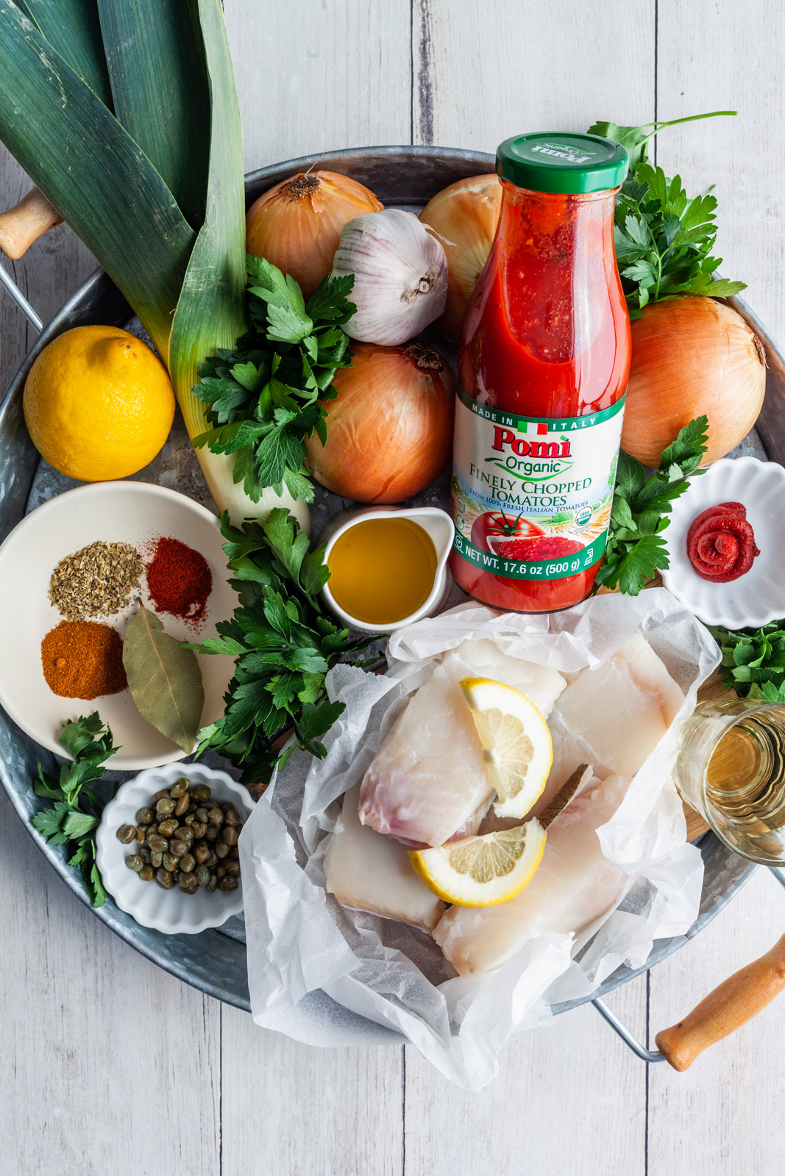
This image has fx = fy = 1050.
What's the range from the camera to the raw white fish fillet at (443, 750), in cm? Roughly is fine.

47 centimeters

How long is the glass bottle of tomatoes, in cm? Roughly is fine.

19 centimeters

Tell me the width of the glass bottle of tomatoes in the real world. Use cm. Roughly is fine.

6 centimeters

Give the depth of the fresh parsley bunch at (274, 646) relative to the camera. Use cm. Roughly is fine.

46 centimeters

Estimate the distance from the camera to the glass bottle of tomatoes. Use cm. Roughly is fine.

41 centimeters

distance from camera to the small scalloped white dish at (151, 893), in cm? Roughly is fine.

50 centimeters

Estimate the yellow onion at (692, 376)'s real width, not how big it looks in the image. Use cm. Roughly is fine.

8 centimeters

